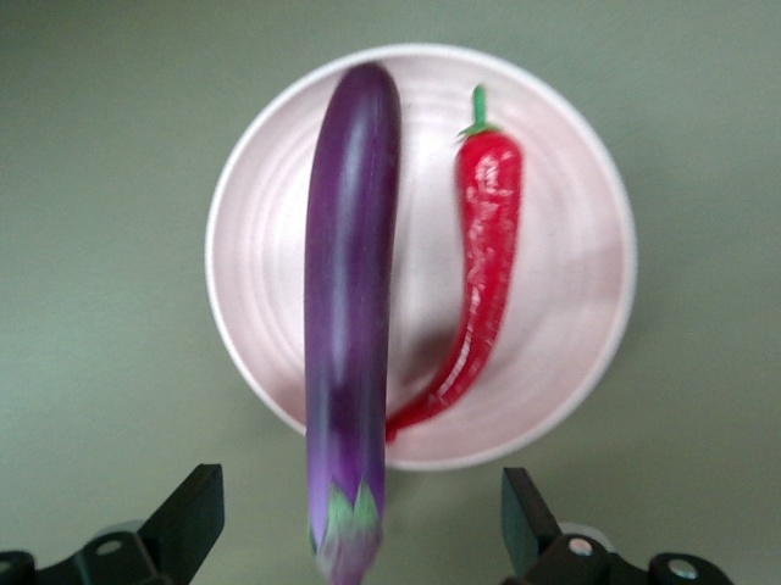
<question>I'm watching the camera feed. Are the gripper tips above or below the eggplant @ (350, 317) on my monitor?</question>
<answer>Below.</answer>
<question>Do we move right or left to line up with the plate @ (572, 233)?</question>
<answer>Right.</answer>
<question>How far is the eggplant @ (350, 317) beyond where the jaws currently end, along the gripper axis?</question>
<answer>Roughly 4.0 centimetres.</answer>
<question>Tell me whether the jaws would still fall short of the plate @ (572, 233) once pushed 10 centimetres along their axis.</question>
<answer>No.</answer>
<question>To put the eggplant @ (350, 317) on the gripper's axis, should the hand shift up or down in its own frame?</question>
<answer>Up.</answer>
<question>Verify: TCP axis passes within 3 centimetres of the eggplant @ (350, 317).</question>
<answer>No.</answer>
